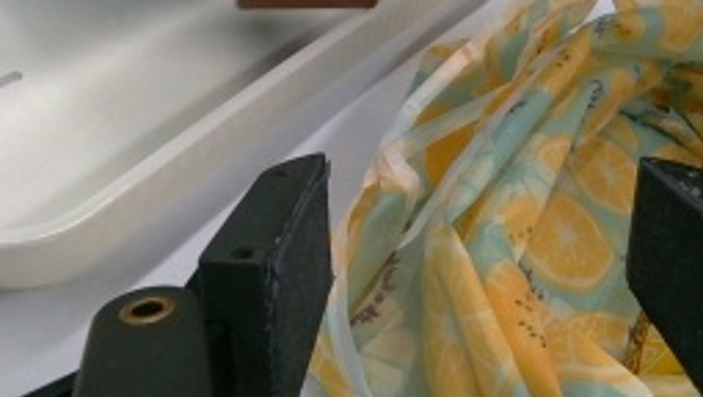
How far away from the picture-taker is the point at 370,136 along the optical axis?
0.816 feet

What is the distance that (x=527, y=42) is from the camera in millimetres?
267

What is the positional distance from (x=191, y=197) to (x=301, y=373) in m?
0.130

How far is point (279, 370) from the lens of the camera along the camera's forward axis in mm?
78

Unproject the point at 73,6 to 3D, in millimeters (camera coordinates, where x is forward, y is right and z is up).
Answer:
(235, -103, 72)

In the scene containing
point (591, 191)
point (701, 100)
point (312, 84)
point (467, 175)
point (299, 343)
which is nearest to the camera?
point (299, 343)

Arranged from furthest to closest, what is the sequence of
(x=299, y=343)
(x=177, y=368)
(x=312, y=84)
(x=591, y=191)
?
(x=591, y=191) > (x=312, y=84) > (x=299, y=343) > (x=177, y=368)

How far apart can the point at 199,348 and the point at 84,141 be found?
0.526 ft

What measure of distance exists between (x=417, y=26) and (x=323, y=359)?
0.187m

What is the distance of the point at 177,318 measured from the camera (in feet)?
0.236

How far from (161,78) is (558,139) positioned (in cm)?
14.6

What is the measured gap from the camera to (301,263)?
8.8 cm

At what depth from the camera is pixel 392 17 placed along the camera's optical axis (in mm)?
256

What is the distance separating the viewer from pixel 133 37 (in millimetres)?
236

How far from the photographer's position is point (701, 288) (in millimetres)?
80

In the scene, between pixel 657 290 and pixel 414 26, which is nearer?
pixel 657 290

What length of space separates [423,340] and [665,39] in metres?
0.172

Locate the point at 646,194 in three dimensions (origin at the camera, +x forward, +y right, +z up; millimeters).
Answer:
(100, 52, 1)

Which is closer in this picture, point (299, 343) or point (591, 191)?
point (299, 343)

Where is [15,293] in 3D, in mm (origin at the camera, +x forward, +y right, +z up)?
(177, -93, -26)

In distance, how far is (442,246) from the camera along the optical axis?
15.8 centimetres

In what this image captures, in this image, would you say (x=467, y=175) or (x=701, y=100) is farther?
(x=701, y=100)

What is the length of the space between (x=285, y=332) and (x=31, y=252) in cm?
10.0
